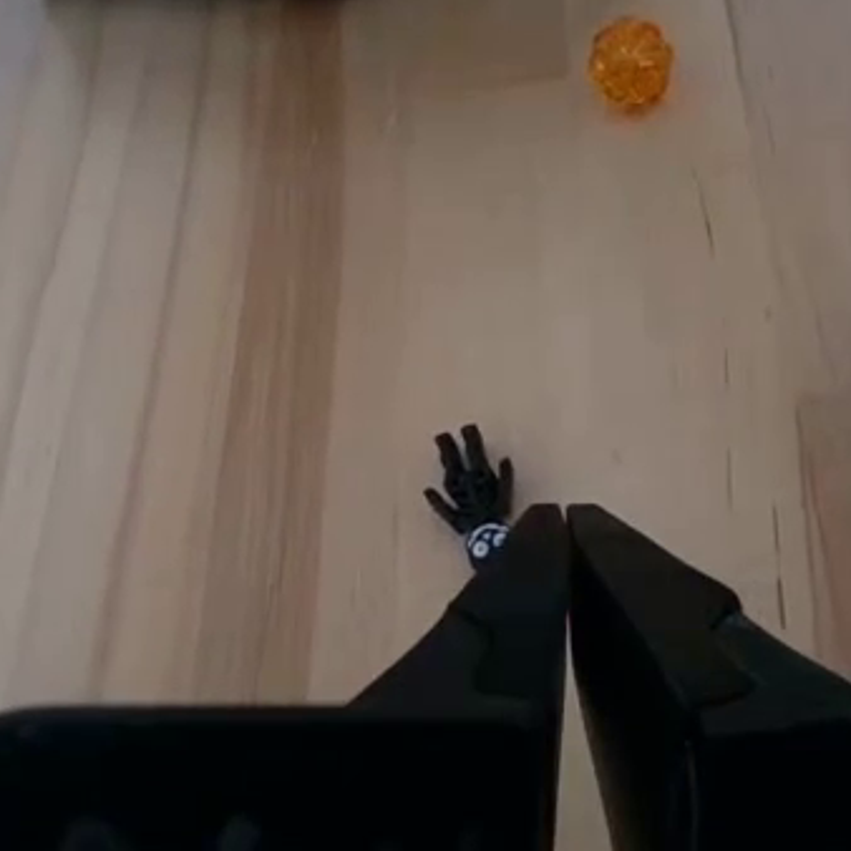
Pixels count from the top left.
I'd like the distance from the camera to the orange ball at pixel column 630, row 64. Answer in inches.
8.6
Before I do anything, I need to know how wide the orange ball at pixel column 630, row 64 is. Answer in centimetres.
2.2
